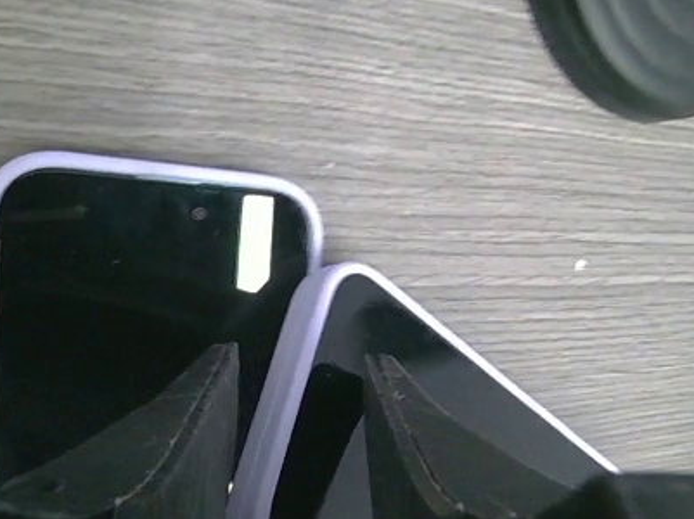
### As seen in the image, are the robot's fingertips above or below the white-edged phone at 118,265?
Below.

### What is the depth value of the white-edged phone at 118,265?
5.7 inches.

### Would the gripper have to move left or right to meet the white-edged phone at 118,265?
Left.

